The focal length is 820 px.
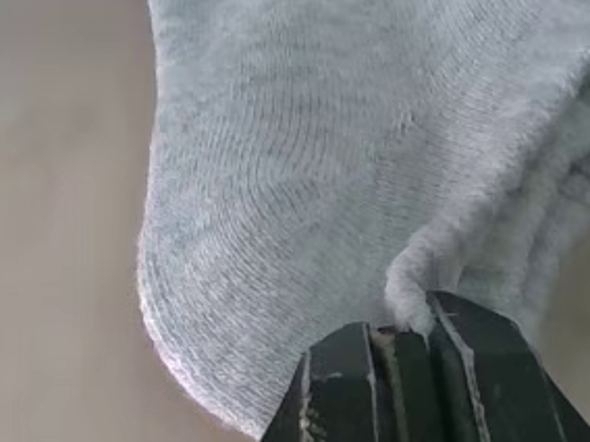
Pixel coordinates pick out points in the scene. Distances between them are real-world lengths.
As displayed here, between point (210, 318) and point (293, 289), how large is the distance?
12mm

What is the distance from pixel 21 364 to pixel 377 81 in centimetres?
7.4

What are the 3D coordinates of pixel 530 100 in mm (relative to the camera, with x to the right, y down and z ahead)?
(32, -16, 113)

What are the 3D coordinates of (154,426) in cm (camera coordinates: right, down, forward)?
(-2.0, 3.0, 11.9)

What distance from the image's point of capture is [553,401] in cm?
6.9

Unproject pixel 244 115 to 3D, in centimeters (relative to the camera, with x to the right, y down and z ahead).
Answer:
(-0.8, -1.7, 13.2)

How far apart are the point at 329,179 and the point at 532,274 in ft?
0.107

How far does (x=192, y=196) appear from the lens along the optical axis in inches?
4.95

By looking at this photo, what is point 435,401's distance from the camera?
0.076 meters

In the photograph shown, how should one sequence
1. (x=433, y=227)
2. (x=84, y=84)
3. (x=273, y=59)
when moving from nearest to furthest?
(x=433, y=227) < (x=273, y=59) < (x=84, y=84)

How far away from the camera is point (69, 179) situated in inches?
6.28

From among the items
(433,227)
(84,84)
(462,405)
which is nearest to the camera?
(462,405)

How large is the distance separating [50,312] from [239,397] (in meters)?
0.049

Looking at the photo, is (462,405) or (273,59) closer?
(462,405)

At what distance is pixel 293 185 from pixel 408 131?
0.019 metres

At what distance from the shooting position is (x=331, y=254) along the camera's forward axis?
0.372ft

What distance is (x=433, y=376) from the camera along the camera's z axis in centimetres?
8.0

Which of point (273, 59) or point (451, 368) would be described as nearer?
point (451, 368)

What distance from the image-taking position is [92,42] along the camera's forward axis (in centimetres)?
18.4

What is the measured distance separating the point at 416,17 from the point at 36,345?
83mm

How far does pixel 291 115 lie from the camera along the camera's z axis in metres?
0.130

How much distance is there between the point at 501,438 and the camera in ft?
0.209

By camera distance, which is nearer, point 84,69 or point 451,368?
point 451,368
